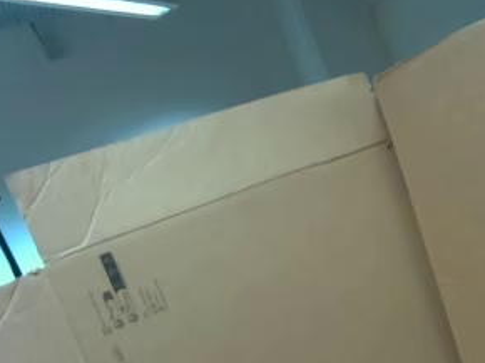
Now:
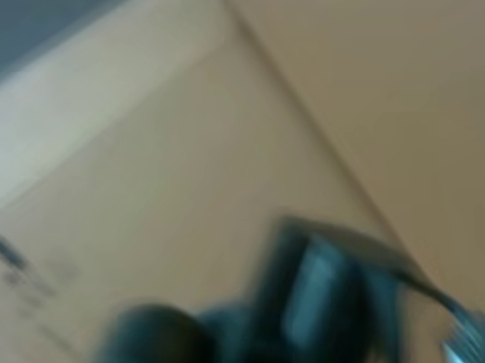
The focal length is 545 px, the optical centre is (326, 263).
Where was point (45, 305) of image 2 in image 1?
[126, 329]
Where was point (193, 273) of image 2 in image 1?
[264, 345]
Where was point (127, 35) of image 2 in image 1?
[283, 119]
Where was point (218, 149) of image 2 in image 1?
[326, 240]
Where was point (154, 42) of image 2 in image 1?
[304, 131]
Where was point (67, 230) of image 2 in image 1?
[171, 268]
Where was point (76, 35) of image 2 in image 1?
[241, 107]
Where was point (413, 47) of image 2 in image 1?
out of view
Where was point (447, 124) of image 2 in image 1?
out of view
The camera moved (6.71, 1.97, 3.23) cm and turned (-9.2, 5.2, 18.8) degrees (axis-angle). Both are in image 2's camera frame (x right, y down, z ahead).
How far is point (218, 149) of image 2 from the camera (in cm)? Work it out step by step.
In image 1: (326, 240)
Lens distortion: small
With the camera's turn undone = (326, 240) rotated by (9.2, -5.2, -18.8) degrees = (255, 162)
Parallax in x = 255 − 218 = 37 px
Pixels from centre = 255 − 326 = -71 px
Depth = (focal length × move right − pixels from centre × move ahead) / parallax = (545 × 6.71 − (-71) × 3.23) / 37 = (3656.95 − (-229.33)) / 37 = 3886.28 / 37 = 105.0 cm
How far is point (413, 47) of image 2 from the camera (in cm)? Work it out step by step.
In image 1: out of view, so can't triangulate
Estimated depth ≈ 64.8 cm
